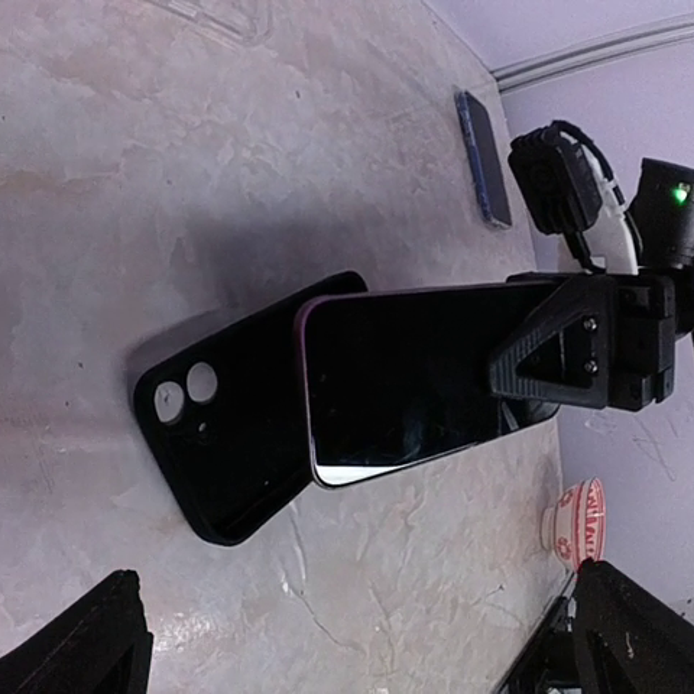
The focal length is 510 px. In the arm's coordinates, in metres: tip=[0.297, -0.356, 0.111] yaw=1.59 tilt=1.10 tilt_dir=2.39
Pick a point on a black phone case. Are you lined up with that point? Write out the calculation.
Black phone case: pixel (233, 456)
Where the gripper would land if lowered straight down: (113, 543)
Error right in the picture ~ 0.053 m
Error up in the picture ~ 0.033 m
Picture right, in the arm's axes = (cos(yaw), sin(yaw)) = (cos(1.59), sin(1.59)) = (-0.019, 1.000)
Picture up, in the arm's axes = (-sin(yaw), cos(yaw)) = (-1.000, -0.019)
Move = error right * picture right + error up * picture up = 0.053 * (-0.019, 1.000) + 0.033 * (-1.000, -0.019) = (-0.034, 0.052) m
Goal = tip + move = (0.297, -0.356) + (-0.034, 0.052) = (0.263, -0.304) m
Length of the move = sqrt((-0.034)**2 + 0.052**2) = 0.062 m
Lined up (within 0.02 m)? 0.062 >= 0.02, so no
